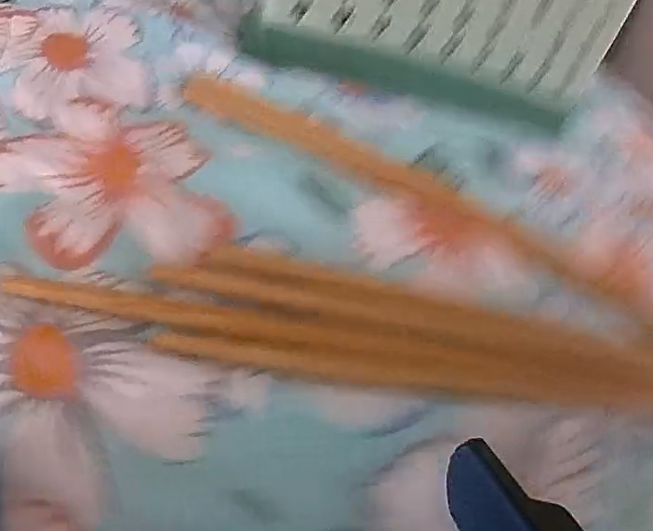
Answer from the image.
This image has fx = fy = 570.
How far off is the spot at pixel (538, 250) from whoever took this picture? 21 cm.
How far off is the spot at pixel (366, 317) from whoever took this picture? 15 cm.
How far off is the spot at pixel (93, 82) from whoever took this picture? 18 cm.
